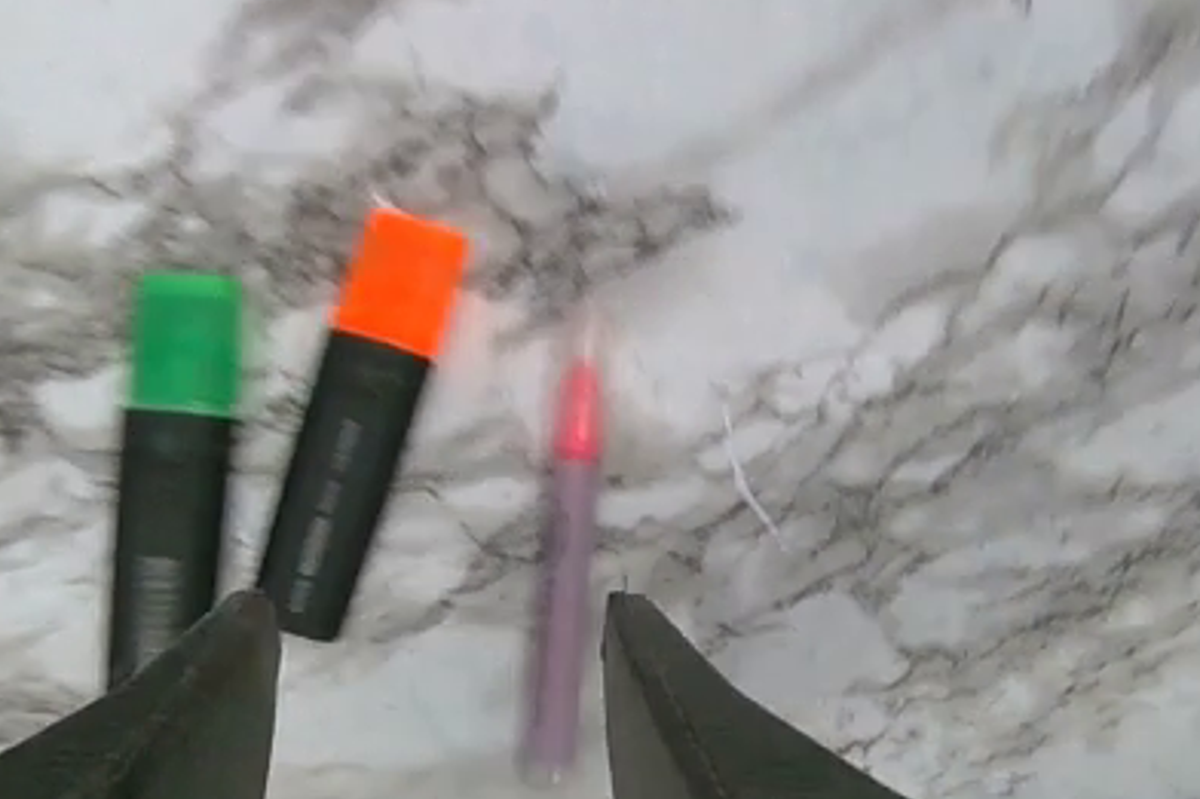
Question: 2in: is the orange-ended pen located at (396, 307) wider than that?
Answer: no

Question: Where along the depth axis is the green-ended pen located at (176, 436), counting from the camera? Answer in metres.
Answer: It's roughly 0.284m from the lens.

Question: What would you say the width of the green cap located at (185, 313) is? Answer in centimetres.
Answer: 2.5cm, roughly.

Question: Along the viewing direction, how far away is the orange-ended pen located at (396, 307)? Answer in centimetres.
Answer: That's 29.1cm.

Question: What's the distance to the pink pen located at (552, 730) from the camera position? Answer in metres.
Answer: Estimated at 0.300m.

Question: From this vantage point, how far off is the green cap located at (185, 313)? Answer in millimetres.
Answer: It's about 287mm away.

